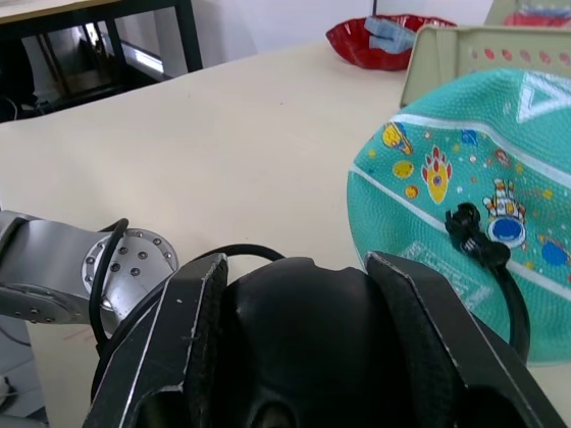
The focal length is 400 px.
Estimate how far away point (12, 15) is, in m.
1.035
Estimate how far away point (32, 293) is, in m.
0.226
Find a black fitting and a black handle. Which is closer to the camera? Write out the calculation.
Black fitting: at (470, 225), depth ≈ 20.9 cm
Black handle: at (303, 377), depth ≈ 6.8 cm
Comparison: 6.8 < 20.9
Closer: black handle
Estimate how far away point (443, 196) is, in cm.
22.8
